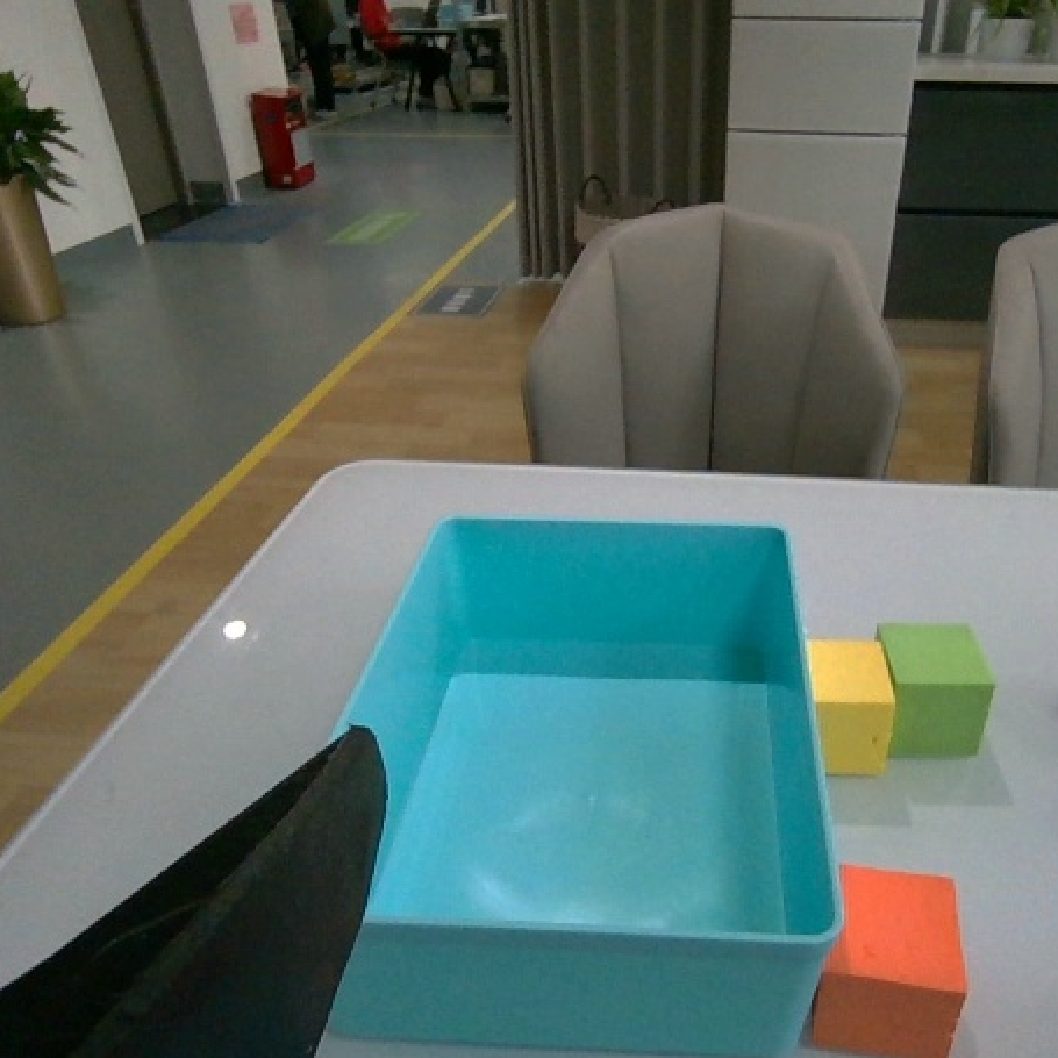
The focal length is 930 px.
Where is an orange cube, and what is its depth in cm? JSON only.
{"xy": [891, 989], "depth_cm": 40.1}
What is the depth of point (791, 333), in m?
0.99
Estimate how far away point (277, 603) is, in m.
0.75
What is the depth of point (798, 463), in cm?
103.2
